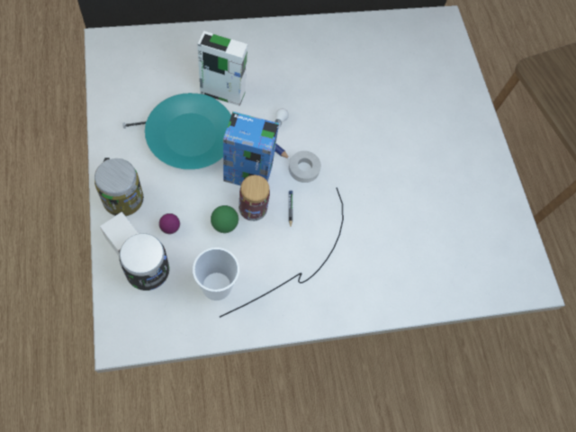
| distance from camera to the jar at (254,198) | 1.1 metres. |
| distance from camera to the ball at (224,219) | 1.2 metres. |
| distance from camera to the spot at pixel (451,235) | 1.3 metres. |
